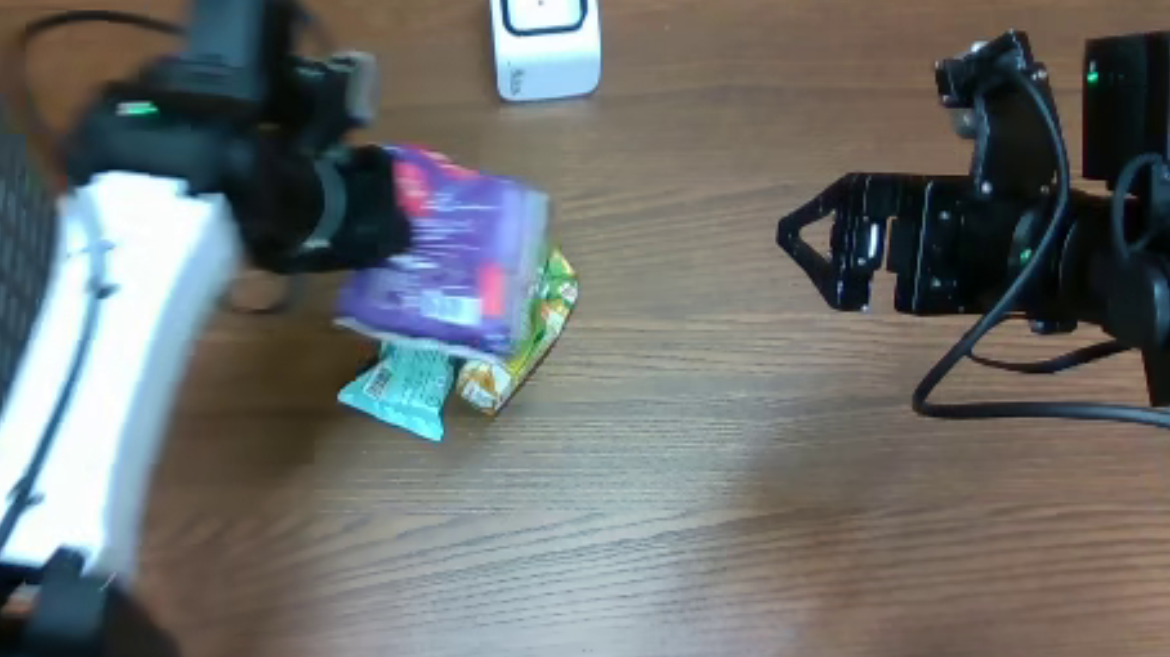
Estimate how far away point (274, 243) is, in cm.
65.2
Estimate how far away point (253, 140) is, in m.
0.540
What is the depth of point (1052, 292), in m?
0.519
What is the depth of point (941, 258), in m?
0.561
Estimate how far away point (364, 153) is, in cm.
67.5
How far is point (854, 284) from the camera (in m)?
0.574
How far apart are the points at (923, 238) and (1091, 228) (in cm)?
7.3
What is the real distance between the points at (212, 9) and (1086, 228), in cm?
41.4
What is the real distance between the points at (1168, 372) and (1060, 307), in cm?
8.9
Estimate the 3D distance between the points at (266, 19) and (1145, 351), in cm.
42.5
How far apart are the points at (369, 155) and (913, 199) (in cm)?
29.6
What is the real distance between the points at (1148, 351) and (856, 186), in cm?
16.1
